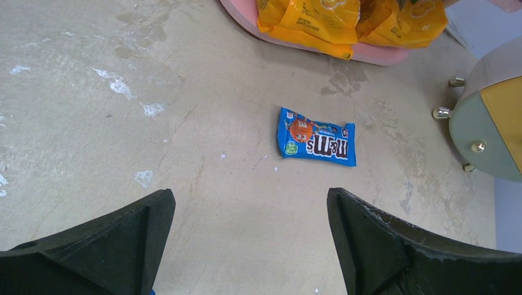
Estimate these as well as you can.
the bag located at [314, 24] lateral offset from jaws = Right 6.1 cm
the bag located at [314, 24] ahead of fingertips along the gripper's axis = 21.1 cm
